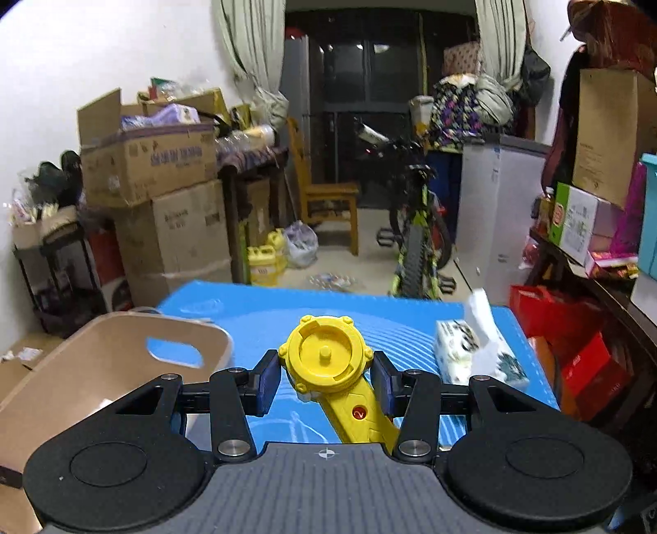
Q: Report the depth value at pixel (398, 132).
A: 2743 millimeters.
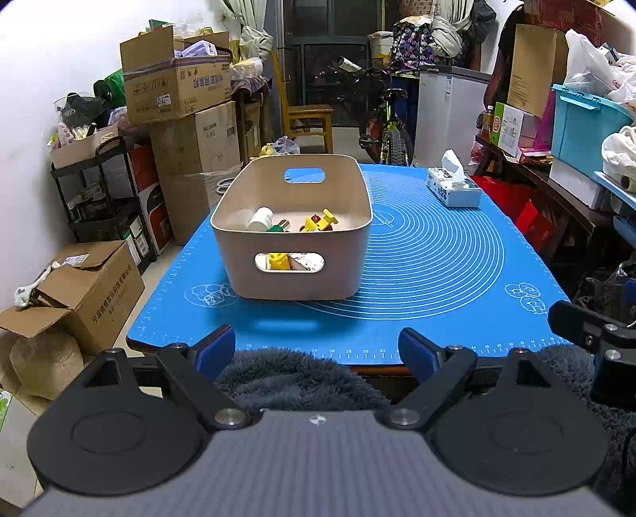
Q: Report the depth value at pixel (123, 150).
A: 961 millimeters.
